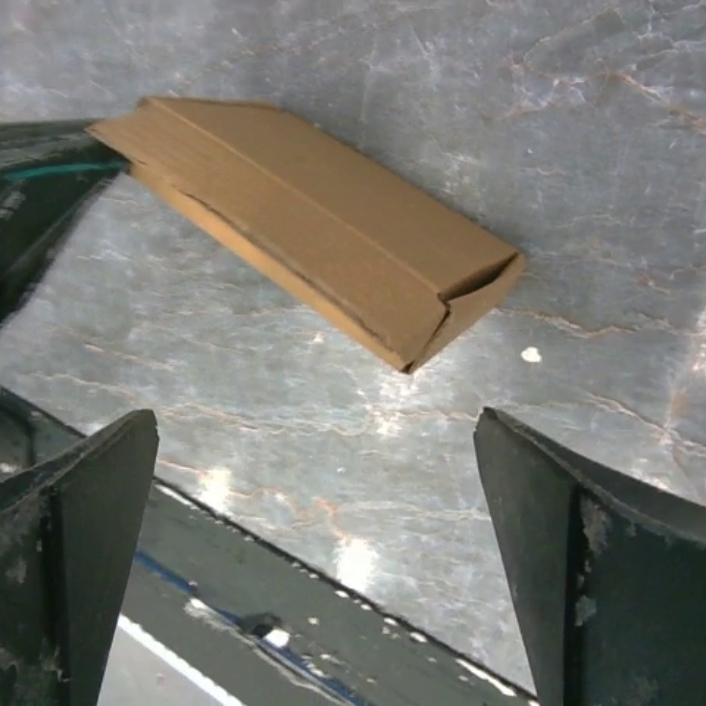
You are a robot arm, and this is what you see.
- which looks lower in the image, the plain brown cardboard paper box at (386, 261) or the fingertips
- The fingertips.
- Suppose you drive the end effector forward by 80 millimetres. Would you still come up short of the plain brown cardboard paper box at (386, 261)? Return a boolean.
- False
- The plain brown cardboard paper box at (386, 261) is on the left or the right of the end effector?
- Right.
